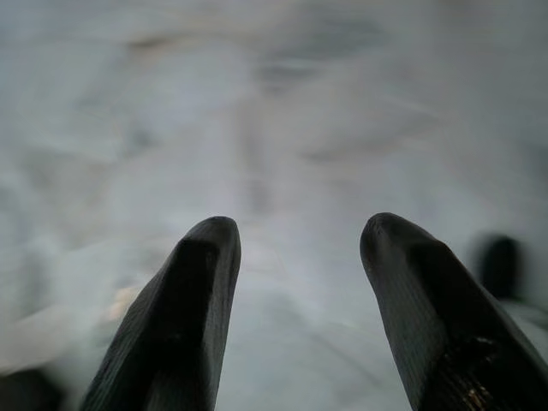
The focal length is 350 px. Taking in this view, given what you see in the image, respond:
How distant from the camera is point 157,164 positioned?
0.876 m

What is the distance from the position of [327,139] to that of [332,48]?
0.204 m

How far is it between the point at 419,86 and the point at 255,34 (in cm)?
38.6

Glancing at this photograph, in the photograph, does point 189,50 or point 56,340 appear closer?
point 189,50

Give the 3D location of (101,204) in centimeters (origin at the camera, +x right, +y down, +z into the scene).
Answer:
(-48.3, -0.6, 95.6)

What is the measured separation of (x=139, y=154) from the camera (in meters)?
0.902

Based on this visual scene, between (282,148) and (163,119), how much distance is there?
12.76 inches

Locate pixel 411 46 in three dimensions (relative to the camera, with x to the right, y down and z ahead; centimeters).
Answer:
(29.9, -35.5, 76.7)

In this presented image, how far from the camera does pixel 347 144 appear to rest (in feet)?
2.478

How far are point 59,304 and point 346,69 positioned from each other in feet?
3.383

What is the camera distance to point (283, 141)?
0.773 m

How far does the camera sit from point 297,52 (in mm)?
771

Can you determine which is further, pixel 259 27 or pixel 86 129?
pixel 86 129

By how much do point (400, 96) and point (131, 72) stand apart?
684 mm

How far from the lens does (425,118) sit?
0.758m

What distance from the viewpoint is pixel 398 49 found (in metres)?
0.765

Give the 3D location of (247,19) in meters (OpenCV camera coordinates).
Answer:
(-0.069, -0.433, 0.800)

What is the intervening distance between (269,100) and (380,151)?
0.271 m

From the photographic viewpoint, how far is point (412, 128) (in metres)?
0.756

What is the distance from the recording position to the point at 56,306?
40.75 inches

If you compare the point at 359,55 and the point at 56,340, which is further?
the point at 56,340
